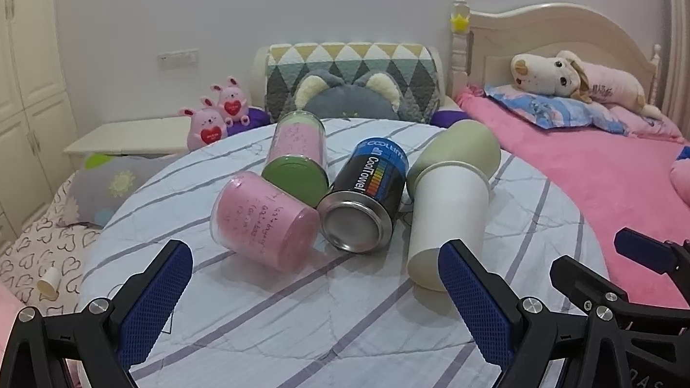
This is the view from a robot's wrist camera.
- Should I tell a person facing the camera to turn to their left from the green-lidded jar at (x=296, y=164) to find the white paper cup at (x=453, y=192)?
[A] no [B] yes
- [B]
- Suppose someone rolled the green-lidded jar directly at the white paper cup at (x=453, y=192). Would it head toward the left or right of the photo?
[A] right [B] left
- [A]
